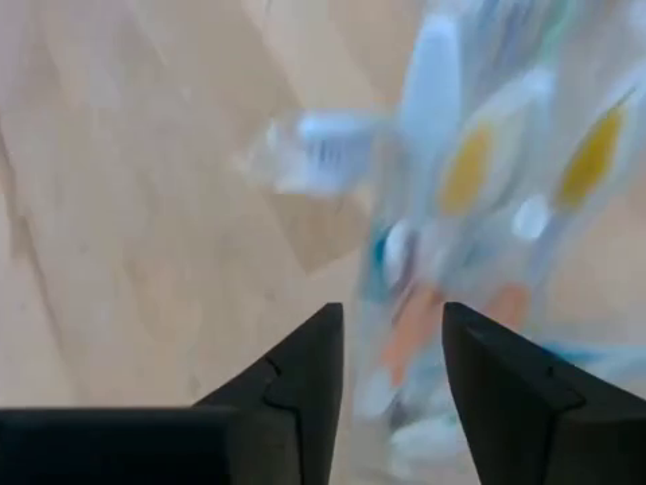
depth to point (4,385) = 24.8 centimetres
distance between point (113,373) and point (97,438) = 23.5 centimetres
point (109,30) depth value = 32.0 centimetres
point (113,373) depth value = 24.3 centimetres
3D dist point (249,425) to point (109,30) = 35.8 centimetres
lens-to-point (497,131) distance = 26.0 centimetres
